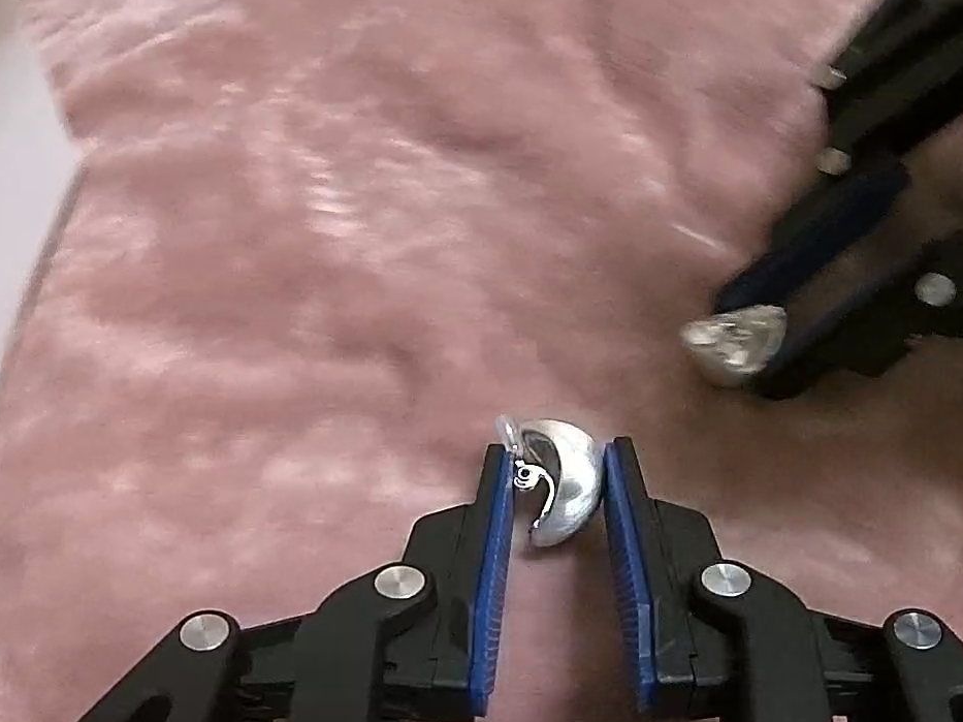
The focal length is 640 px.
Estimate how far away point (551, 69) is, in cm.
21.9
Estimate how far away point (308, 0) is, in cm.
24.5
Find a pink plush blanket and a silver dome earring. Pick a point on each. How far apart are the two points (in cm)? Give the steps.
Pink plush blanket: pixel (388, 129), depth ≈ 20.8 cm
Silver dome earring: pixel (569, 491), depth ≈ 11.3 cm
Difference in the image plane ≈ 11.1 cm
Depth difference = 20.8 − 11.3 = 9.5 cm
Distance = √(difference in the image plane² + depth difference²) = √(11.1² + 9.5²) = 14.6 cm
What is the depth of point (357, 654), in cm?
6.6
